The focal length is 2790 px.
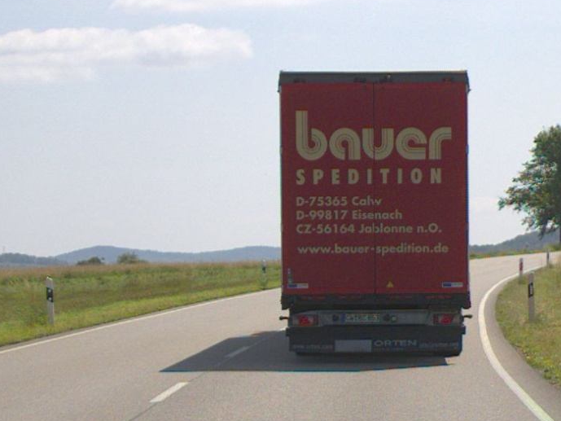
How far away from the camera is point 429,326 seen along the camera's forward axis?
36970 mm

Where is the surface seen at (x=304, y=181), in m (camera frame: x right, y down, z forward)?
(0.31, -0.38, 37.05)

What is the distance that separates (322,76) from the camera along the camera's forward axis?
36.9 m

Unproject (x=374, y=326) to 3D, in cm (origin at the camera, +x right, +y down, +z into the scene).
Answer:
(126, 153, 3700)

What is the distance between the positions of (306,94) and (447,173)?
213 cm

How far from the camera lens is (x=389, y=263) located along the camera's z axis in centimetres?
3691

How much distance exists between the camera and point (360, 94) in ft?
121

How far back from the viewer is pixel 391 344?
36.9 m

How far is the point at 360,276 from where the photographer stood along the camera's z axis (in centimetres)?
3686

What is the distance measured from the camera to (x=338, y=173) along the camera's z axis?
121 feet

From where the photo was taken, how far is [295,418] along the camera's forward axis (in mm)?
24967

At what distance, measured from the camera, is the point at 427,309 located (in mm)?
36989

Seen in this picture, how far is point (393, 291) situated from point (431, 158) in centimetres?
181

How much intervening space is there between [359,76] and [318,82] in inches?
21.6

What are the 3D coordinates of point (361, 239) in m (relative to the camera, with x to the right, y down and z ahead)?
(1.06, 0.38, 36.86)
